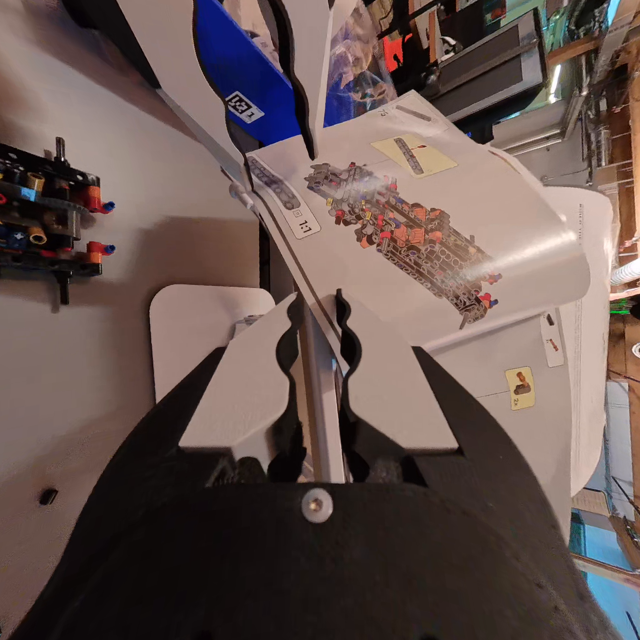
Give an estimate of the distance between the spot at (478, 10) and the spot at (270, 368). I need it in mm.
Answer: 3825
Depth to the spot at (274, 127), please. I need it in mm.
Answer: 340
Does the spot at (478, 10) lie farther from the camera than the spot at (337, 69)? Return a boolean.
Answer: true
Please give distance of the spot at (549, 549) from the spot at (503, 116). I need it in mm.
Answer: 563
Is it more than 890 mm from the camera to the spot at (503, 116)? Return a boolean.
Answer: false
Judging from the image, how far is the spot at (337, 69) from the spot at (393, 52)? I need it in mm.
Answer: 3117
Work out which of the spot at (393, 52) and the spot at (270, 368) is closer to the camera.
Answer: spot at (270, 368)
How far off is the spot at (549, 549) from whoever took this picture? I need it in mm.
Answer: 48
